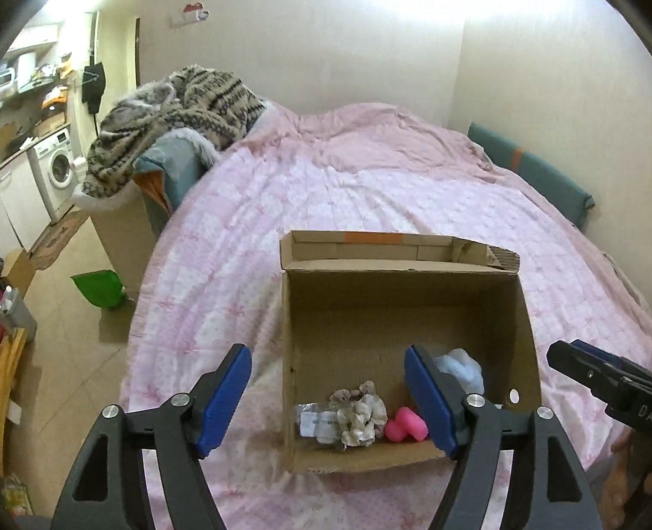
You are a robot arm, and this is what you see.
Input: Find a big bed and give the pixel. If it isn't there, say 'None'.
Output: (373, 192)
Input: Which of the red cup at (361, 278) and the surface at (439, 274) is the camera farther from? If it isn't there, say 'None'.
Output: None
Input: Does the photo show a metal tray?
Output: No
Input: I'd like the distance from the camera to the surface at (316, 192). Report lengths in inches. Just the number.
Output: 27.6
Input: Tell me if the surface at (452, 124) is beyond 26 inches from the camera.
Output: Yes
